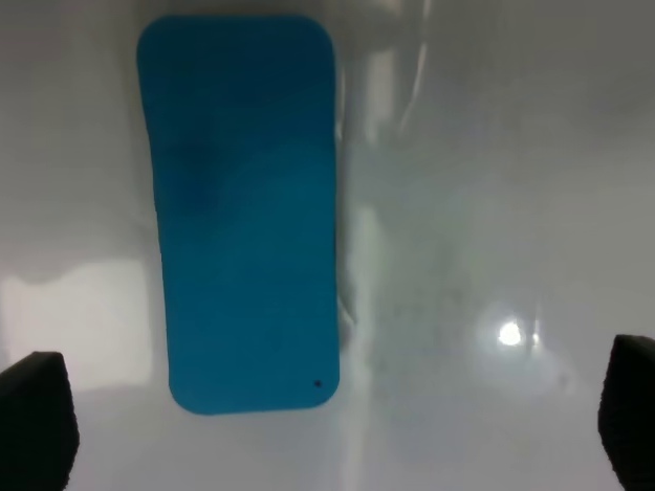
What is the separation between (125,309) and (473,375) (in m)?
0.102

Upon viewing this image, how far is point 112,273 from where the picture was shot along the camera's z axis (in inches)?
6.81

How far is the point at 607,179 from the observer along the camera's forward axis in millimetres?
179

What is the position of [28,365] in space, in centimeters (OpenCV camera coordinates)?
(-4.9, 2.0, 10.7)

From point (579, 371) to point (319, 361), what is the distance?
80 millimetres

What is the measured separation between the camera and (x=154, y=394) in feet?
0.594

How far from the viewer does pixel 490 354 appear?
189 mm

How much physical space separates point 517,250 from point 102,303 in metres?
0.116

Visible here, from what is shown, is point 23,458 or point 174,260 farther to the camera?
point 174,260

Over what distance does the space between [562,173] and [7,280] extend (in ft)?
0.498

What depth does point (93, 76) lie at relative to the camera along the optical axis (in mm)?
161

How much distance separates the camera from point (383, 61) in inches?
6.54

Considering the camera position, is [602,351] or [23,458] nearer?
[23,458]

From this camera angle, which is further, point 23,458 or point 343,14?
point 343,14

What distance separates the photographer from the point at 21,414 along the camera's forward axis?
0.096 m

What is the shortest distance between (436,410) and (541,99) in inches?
3.71

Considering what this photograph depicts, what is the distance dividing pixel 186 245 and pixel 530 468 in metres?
0.127

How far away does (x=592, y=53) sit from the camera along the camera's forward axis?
0.170 m

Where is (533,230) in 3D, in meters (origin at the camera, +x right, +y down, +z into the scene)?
(0.058, -0.004, 0.181)

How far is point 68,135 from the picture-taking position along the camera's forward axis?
16.4cm

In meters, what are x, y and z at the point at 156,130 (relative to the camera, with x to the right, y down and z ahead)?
(-0.042, -0.028, 0.158)
